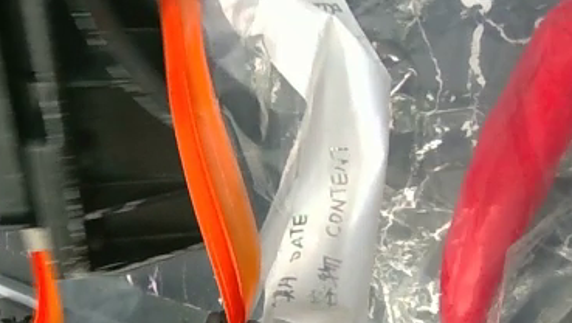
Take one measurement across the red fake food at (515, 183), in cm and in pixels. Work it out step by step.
Real span ≈ 3.0 cm
Edges: (469, 163), (545, 196)
Apparent span = √((545 − 469)² + (196 − 163)²) = 83 px
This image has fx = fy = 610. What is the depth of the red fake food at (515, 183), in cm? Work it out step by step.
Distance from the camera = focal length × real span ÷ apparent span = 610 × 3.0 ÷ 83 = 22.0 cm
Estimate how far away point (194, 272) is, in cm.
41.8
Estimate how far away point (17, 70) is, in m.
0.160
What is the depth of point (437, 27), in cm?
27.0
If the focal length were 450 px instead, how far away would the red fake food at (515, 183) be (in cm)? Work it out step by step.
Distance from the camera = focal length × real span ÷ apparent span = 450 × 3.0 ÷ 83 = 16.3 cm
